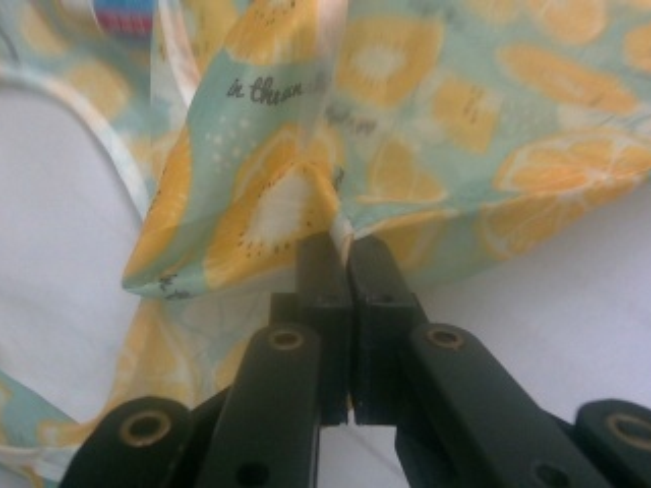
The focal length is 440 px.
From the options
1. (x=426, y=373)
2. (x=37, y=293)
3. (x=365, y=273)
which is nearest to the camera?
(x=426, y=373)

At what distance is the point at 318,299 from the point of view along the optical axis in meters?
0.081

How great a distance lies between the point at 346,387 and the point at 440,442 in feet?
0.074

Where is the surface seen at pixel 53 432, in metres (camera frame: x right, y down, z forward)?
(-0.084, 0.058, 0.130)

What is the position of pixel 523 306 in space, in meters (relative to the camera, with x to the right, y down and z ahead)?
(0.072, 0.023, 0.165)

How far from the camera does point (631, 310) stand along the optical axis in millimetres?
166

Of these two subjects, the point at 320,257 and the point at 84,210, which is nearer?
the point at 320,257

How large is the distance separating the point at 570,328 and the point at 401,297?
11.1cm

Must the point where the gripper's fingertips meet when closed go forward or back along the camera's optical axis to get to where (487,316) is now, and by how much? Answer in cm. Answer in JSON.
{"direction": "forward", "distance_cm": 5.0}

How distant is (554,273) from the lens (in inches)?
6.77

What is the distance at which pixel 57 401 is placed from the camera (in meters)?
0.142

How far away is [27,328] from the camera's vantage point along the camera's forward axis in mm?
157

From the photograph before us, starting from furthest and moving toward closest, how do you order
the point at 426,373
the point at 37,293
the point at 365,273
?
the point at 37,293, the point at 365,273, the point at 426,373

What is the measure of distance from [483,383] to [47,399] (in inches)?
5.68

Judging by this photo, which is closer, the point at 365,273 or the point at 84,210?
the point at 365,273

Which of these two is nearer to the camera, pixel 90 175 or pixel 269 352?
pixel 269 352

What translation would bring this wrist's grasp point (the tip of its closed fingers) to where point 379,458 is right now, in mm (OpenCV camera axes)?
(15, 61, 28)

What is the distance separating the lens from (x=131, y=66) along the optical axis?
210 millimetres

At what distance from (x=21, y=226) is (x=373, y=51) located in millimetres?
169

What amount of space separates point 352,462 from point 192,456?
97 mm

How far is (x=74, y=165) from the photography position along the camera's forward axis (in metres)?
0.194

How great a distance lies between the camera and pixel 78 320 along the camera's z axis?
0.159 metres

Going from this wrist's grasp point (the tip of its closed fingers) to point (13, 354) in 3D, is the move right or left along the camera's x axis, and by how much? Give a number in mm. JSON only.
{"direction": "left", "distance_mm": 115}

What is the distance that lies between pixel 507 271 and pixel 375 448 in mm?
81

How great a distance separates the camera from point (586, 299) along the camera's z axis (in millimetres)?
167

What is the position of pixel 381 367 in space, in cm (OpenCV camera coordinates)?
(1.0, 2.2, 7.8)

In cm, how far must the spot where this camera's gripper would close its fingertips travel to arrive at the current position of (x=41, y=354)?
11.6
